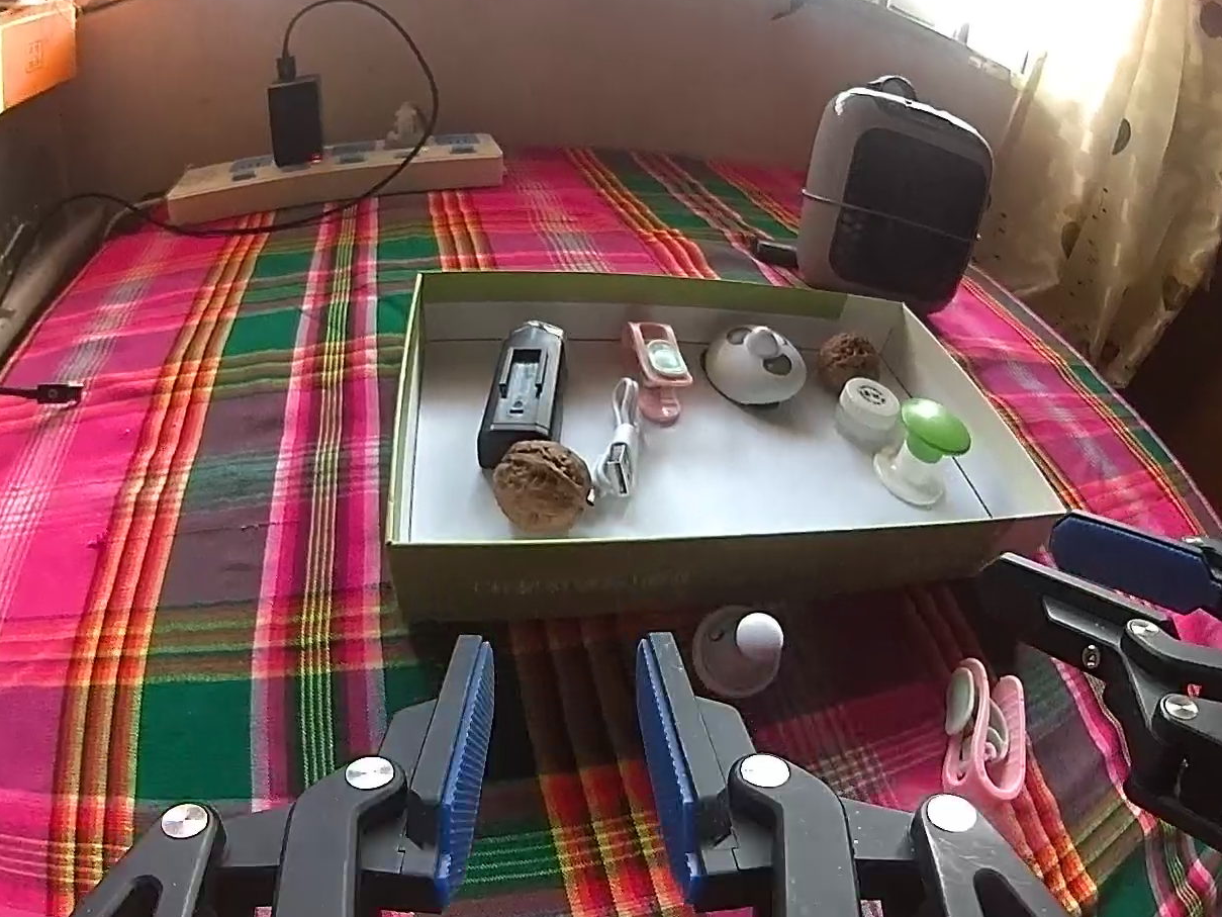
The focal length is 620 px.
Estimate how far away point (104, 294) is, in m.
0.294
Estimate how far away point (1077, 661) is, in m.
0.095
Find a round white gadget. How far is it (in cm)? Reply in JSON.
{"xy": [756, 369], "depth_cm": 24.8}
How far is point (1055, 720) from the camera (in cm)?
15.9
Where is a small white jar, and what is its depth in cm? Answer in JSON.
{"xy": [867, 411], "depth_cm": 23.6}
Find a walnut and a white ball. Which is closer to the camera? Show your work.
Walnut: pixel (541, 487), depth ≈ 18.3 cm
White ball: pixel (749, 642), depth ≈ 14.5 cm
Compare the depths: 14.5 < 18.3
Closer: white ball
